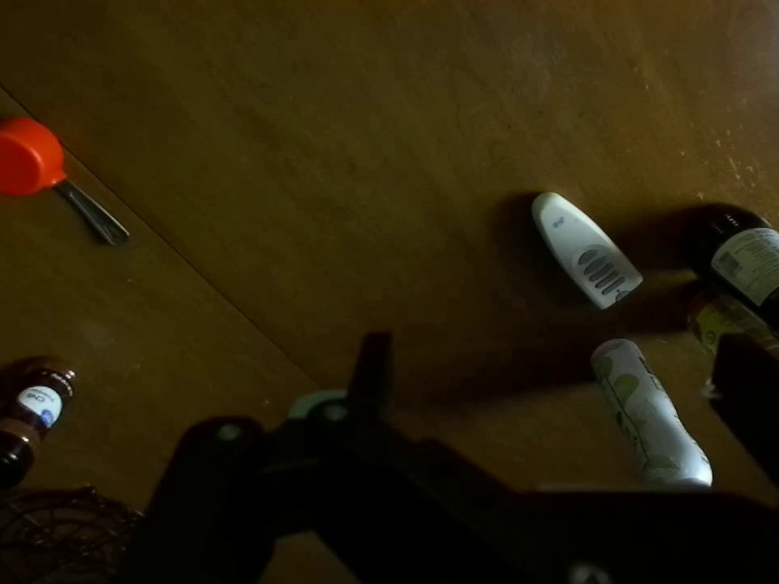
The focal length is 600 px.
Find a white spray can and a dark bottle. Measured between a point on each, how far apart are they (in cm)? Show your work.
White spray can: at (649, 414), depth ≈ 52.5 cm
Dark bottle: at (767, 272), depth ≈ 45.3 cm
Difference across the image ≈ 13.8 cm
Depth difference = 52.5 − 45.3 = 7.2 cm
Distance = √(difference across the image² + depth difference²) = √(13.8² + 7.2²) = 15.6 cm
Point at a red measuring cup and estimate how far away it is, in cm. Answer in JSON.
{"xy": [16, 156], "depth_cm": 42.9}
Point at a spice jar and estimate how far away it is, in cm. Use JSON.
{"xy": [16, 426], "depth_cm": 48.0}
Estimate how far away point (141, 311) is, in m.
0.54
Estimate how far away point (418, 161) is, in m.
0.50
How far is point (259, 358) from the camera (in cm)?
57.9
